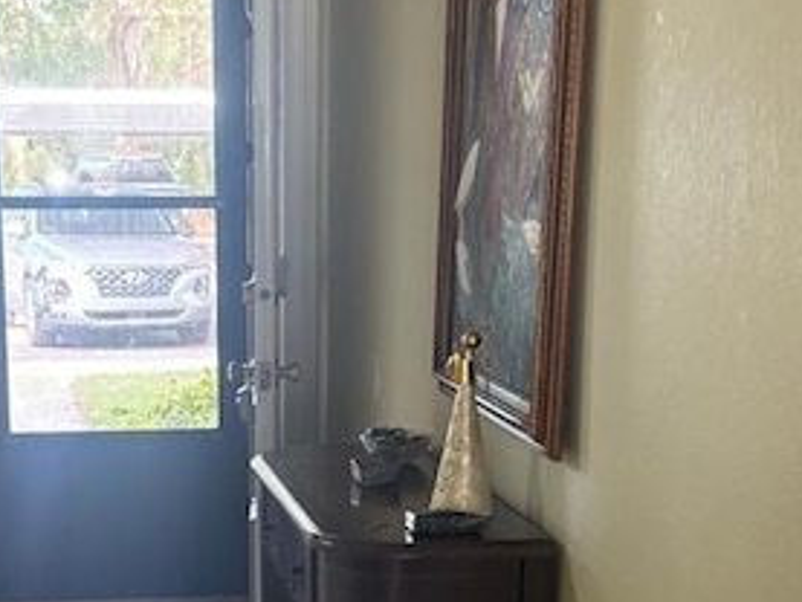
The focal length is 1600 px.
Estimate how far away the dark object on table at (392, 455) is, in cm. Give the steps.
Opposite edges: (349, 459), (435, 459)
Physical size ~ 15.8 cm
Size in the image = 435 - 349 = 86 px
Depth = focal length * physical size / size in the image = 1600 * 15.8 / 86 = 294.0 cm
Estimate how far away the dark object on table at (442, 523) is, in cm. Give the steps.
Opposite edges: (403, 522), (491, 519)
Physical size ~ 13.7 cm
Size in the image = sqrt((491 - 403)**2 + (522 - 519)**2) = 88 px
Depth = focal length * physical size / size in the image = 1600 * 13.7 / 88 = 249.1 cm
